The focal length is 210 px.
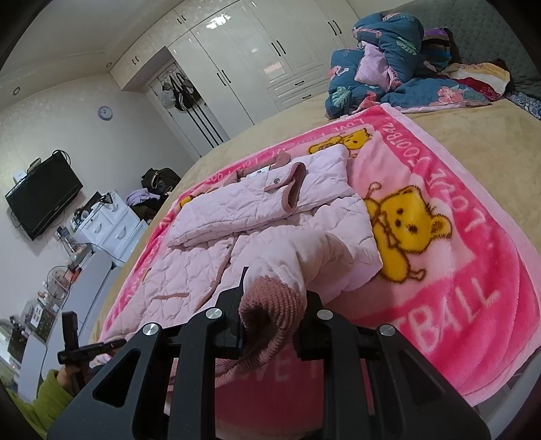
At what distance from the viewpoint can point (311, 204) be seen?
1.228 ft

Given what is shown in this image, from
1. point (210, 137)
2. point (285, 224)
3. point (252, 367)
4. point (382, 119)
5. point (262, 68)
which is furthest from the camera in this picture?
point (210, 137)

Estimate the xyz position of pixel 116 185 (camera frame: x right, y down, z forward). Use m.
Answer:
(-1.762, -0.431, 1.899)

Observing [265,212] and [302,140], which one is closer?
[265,212]

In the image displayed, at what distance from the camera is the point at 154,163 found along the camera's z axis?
2598 mm

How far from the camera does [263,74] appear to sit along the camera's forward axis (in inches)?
84.67

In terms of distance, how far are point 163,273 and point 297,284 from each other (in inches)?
20.55

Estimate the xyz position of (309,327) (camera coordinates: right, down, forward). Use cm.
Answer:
(1.6, 4.0, 7.1)

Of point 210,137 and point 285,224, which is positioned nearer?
point 285,224

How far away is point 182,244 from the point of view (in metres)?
0.55

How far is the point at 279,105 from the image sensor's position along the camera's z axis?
2412 mm

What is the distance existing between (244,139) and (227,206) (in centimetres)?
115.8

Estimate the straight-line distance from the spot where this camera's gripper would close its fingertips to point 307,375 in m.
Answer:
0.16

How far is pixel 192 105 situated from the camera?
9.469 ft

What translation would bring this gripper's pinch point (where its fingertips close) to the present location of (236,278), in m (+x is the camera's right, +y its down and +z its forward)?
(-0.057, 0.059, 0.219)

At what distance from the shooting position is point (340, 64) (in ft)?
2.66

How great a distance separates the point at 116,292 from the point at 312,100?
180.9 cm

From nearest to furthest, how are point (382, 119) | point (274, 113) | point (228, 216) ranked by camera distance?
point (228, 216) → point (382, 119) → point (274, 113)

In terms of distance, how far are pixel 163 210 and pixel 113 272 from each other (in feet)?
2.43

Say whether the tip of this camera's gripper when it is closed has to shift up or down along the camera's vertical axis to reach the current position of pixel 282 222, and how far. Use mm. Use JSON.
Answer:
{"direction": "up", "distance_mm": 36}

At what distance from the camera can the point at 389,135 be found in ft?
1.57

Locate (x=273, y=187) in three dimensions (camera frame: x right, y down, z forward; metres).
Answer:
(0.010, -0.073, 0.433)

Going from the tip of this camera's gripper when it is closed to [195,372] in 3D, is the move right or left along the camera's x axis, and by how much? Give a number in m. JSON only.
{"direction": "left", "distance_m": 0.022}

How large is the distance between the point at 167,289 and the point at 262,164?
504mm

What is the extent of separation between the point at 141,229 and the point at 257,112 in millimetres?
2012

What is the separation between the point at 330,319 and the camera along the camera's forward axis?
0.07 meters
